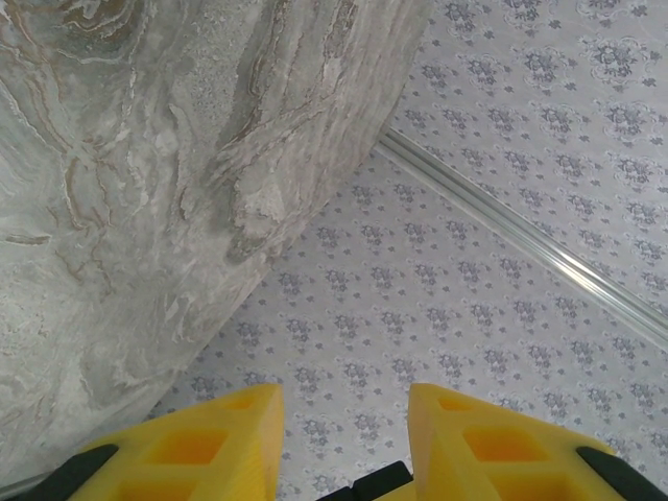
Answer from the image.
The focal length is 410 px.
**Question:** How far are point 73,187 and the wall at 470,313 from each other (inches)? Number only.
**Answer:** 27.1

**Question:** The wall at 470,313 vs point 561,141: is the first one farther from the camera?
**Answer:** yes

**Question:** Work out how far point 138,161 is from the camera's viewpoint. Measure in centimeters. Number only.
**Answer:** 25.1

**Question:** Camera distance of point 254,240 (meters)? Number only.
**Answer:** 0.540

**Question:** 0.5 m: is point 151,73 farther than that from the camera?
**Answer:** no

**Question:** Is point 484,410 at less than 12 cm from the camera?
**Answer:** yes

